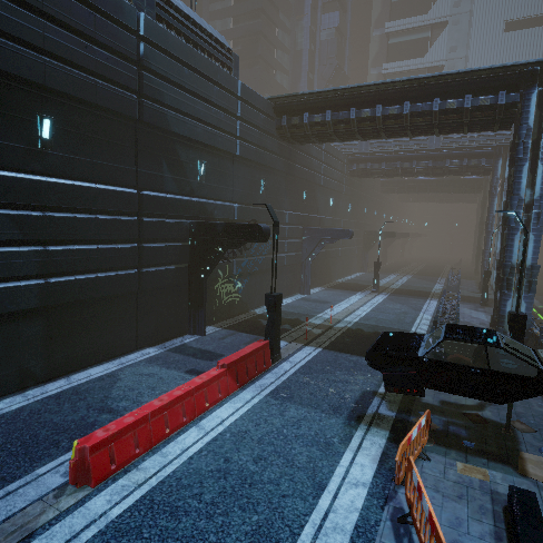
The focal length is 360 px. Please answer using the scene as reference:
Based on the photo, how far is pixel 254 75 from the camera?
46.8 m

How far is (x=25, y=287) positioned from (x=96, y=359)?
11.6ft

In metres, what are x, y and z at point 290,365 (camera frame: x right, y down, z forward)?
(0.72, 3.33, 12.64)

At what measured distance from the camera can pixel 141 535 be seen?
5.62 m

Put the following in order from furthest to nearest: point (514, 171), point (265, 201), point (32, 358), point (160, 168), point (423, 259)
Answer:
point (423, 259), point (265, 201), point (514, 171), point (160, 168), point (32, 358)

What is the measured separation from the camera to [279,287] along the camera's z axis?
23845 mm

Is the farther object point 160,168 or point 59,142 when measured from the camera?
point 160,168

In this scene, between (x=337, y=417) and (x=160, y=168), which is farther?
(x=160, y=168)

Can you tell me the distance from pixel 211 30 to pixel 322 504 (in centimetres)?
1861

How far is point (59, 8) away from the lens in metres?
9.86

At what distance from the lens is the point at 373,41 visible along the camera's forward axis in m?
58.0

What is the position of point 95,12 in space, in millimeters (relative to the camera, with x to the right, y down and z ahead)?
(-5336, -7875, 10959)

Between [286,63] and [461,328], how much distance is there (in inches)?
2133

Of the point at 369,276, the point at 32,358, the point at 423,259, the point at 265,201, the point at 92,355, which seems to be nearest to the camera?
the point at 32,358

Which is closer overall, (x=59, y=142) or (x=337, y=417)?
(x=337, y=417)

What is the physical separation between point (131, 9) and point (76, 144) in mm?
5050

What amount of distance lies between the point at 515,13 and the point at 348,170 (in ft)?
123

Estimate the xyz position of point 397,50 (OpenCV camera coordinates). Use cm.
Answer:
(1962, -3415, 5414)

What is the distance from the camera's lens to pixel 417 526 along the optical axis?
5482 mm

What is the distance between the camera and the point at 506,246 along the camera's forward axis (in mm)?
15783

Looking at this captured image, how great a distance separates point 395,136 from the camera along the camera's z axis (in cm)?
1942

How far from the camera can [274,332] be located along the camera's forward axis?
495 inches

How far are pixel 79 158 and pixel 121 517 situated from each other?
961cm
